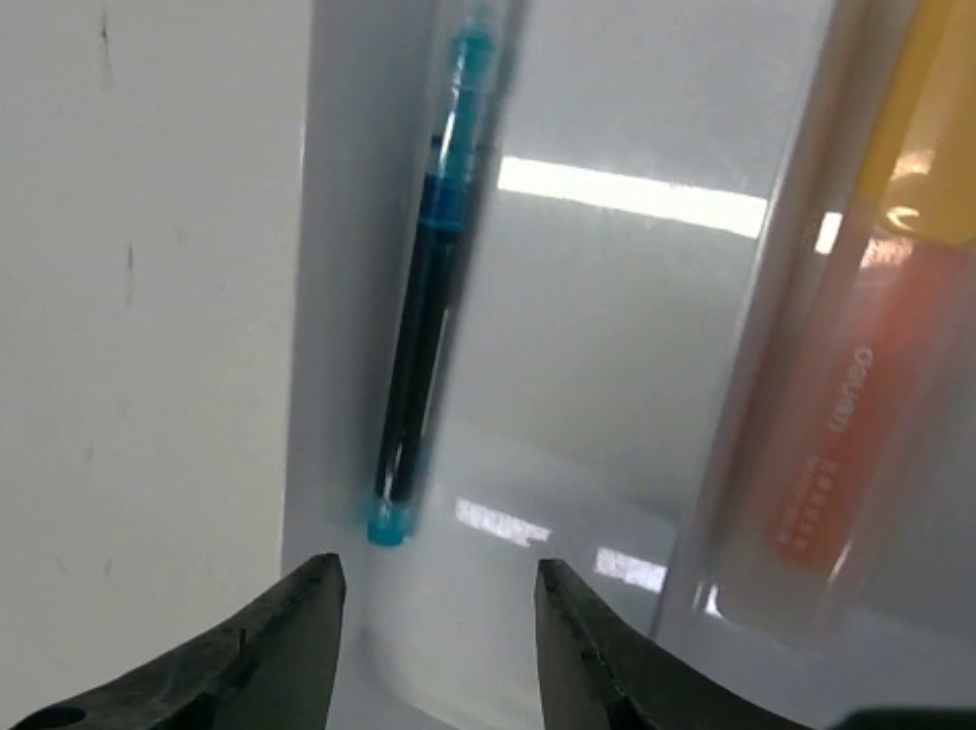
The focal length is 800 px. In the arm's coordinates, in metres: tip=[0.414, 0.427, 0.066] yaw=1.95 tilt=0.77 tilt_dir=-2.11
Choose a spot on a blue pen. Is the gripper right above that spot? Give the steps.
Blue pen: at (477, 43)
Going straight down, the gripper lands at: (521, 522)
Offset right in the picture ~ -0.007 m
Offset up in the picture ~ 0.096 m
Picture right, in the arm's axes = (cos(yaw), sin(yaw)) = (cos(1.95), sin(1.95)) = (-0.370, 0.929)
Picture up, in the arm's axes = (-sin(yaw), cos(yaw)) = (-0.929, -0.370)
Move = offset right * picture right + offset up * picture up = -0.007 * (-0.370, 0.929) + 0.096 * (-0.929, -0.370) = (-0.087, -0.042) m
New position = tip + move = (0.414, 0.427) + (-0.087, -0.042) = (0.327, 0.385) m
Distance to move = sqrt((-0.087)**2 + (-0.042)**2) = 0.097 m
Lined up (within 0.02 m)? 0.097 >= 0.02, so no
